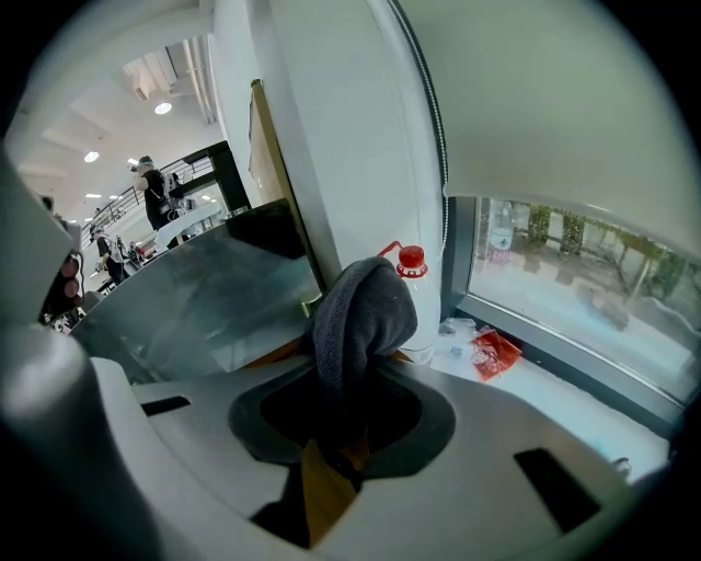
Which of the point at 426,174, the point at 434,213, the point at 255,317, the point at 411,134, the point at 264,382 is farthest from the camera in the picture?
the point at 434,213

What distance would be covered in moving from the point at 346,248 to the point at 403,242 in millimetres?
107

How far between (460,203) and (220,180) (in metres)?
0.49

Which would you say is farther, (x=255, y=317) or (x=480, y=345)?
(x=480, y=345)

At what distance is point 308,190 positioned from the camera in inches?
7.25

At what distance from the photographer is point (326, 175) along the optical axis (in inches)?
6.34

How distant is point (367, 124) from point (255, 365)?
0.984 feet

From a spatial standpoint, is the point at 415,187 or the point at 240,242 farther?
the point at 415,187

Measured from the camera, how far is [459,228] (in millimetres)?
295

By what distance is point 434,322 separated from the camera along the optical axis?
22.1 centimetres

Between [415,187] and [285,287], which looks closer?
[285,287]

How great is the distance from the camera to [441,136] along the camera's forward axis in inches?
7.85

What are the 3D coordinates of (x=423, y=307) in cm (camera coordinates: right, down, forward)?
(10.2, 4.4, 21.2)

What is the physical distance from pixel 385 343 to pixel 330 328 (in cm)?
4.2

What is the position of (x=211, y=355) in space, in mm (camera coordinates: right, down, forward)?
(-154, 90, 143)

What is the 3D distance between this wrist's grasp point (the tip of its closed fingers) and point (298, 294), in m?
0.09

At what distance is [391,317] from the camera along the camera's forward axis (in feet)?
0.34

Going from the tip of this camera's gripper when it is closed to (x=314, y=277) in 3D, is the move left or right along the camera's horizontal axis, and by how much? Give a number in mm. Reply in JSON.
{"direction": "left", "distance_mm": 31}

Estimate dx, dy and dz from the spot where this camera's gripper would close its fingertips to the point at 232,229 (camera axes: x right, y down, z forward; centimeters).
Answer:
(-9.6, -9.4, 2.0)

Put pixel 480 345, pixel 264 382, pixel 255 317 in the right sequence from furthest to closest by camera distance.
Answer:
pixel 480 345, pixel 255 317, pixel 264 382

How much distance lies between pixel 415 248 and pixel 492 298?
1.332ft

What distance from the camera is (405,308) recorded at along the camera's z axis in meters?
0.11

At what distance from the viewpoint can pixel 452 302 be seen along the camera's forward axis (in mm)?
398

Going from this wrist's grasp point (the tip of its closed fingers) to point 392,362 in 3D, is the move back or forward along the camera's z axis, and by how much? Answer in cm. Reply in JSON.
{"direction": "back", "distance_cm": 1.9}

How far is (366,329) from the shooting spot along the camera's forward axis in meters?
0.10

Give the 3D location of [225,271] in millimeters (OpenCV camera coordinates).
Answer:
(-116, -4, 133)

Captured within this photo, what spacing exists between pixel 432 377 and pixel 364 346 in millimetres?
41
